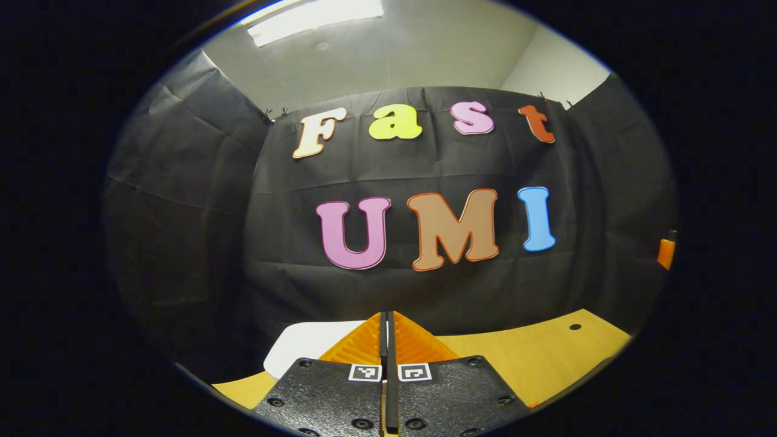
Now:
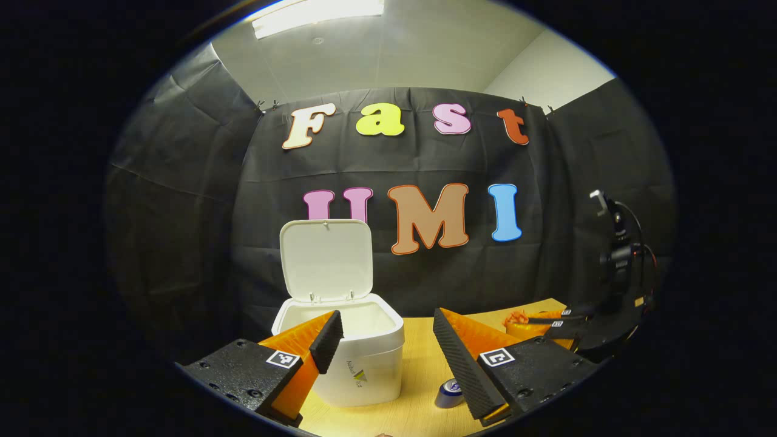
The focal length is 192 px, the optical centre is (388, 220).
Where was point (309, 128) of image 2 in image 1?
[320, 135]
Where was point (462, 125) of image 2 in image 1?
[485, 124]
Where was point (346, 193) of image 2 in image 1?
[361, 204]
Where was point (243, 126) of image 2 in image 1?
[251, 136]
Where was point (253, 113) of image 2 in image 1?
[261, 122]
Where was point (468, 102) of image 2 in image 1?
[487, 99]
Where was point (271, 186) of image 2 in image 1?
[282, 198]
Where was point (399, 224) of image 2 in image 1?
[421, 237]
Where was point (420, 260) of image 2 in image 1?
[445, 276]
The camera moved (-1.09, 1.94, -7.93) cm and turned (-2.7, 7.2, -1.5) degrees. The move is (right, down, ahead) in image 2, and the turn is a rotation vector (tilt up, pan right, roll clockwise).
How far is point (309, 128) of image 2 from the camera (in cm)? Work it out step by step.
In image 1: (320, 135)
Lens distortion: too large to triangulate
Depth by eye ≈ 80.2 cm
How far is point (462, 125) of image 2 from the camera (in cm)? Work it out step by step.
In image 1: (485, 124)
Lens distortion: too large to triangulate
Depth by eye ≈ 74.4 cm
